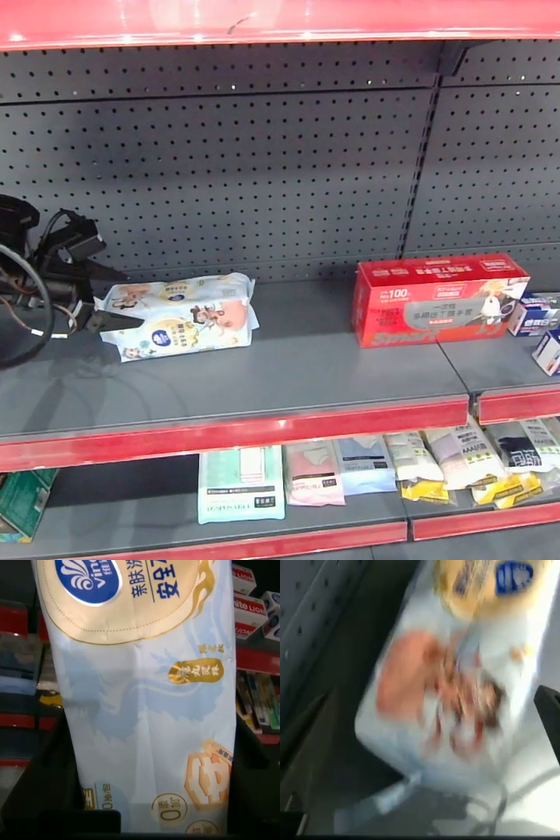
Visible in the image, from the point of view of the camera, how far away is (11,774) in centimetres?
101.2

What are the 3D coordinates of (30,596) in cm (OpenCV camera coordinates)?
(-15.2, -14.3, 34.0)

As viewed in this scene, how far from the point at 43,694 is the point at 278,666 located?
1.895 feet

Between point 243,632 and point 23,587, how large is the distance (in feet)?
1.12

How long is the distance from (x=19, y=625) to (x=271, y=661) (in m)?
0.43

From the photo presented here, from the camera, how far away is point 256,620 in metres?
0.41

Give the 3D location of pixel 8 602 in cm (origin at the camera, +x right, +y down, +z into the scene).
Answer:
(-17.6, -13.0, 32.5)

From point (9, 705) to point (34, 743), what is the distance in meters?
0.39

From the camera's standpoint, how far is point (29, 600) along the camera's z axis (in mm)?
336

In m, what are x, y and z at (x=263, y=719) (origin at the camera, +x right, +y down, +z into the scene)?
(0.434, 0.068, 0.919)

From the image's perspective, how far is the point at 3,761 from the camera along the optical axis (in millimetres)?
969

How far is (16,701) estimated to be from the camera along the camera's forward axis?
681 mm

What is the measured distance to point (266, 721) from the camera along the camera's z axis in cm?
91.8

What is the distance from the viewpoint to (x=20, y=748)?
3.247ft

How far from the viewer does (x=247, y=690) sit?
3.125 feet

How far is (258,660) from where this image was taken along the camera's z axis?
45.9 cm
